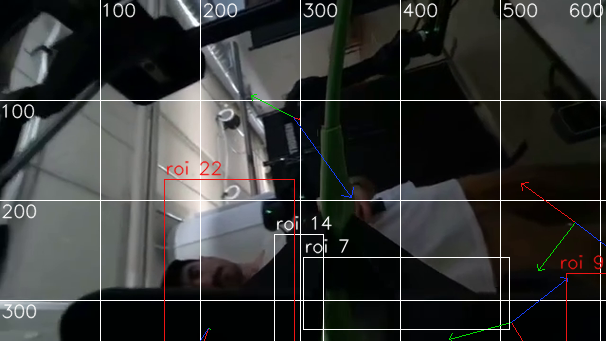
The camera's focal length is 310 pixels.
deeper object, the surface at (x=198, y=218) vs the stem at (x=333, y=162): The surface at (x=198, y=218)
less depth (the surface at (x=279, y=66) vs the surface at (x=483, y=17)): The surface at (x=483, y=17)
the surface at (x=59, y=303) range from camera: 189cm
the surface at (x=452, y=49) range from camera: 268cm
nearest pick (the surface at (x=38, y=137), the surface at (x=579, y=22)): The surface at (x=579, y=22)
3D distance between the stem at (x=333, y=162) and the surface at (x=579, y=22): 50cm
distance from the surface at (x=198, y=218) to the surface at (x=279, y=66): 351cm
